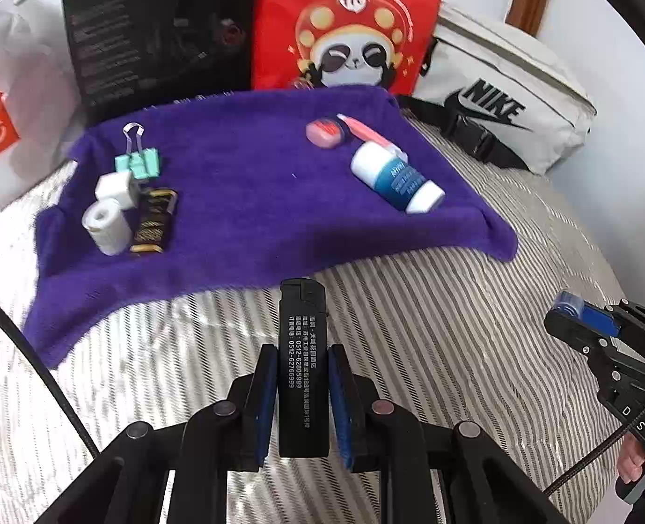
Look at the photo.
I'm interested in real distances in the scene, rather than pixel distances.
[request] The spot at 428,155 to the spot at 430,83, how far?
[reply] Roughly 0.197 meters in a straight line.
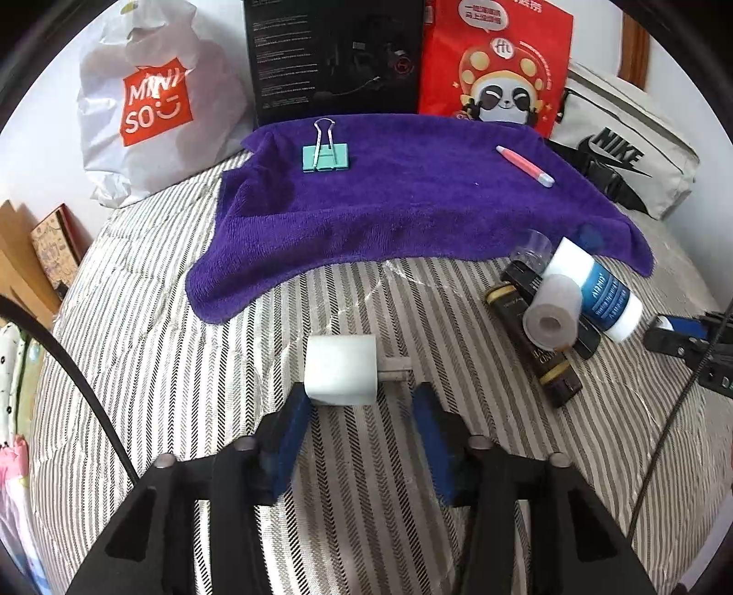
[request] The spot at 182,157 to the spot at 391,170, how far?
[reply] Roughly 0.235 meters in a straight line.
